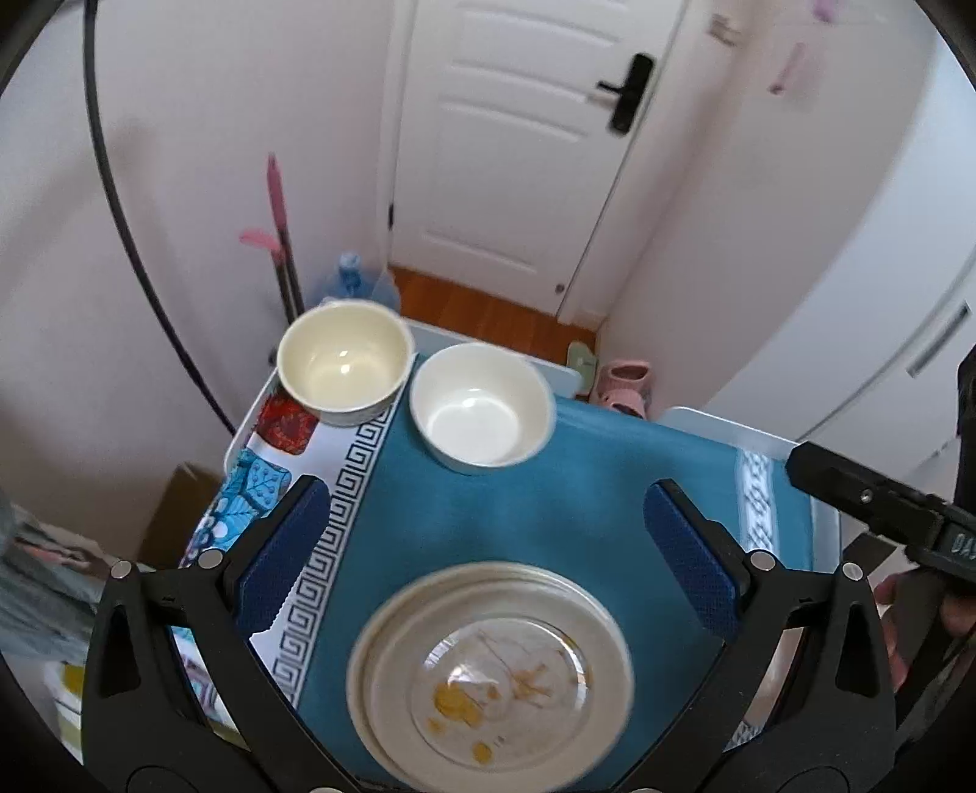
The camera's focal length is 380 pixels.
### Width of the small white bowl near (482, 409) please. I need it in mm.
Around 116 millimeters, I'd say.

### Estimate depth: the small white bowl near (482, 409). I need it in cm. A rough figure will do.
About 33 centimeters.

